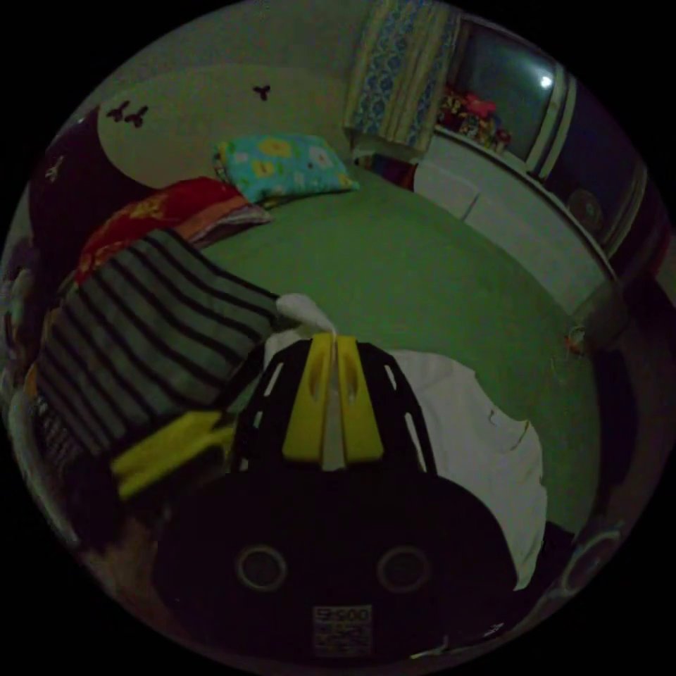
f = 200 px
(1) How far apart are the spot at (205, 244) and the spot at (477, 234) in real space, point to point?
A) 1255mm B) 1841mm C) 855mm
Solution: A)
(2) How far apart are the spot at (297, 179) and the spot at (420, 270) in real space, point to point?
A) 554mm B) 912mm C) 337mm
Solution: A)
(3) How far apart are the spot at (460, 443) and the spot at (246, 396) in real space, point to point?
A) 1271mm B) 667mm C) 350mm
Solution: C)
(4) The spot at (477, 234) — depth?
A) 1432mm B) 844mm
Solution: B)
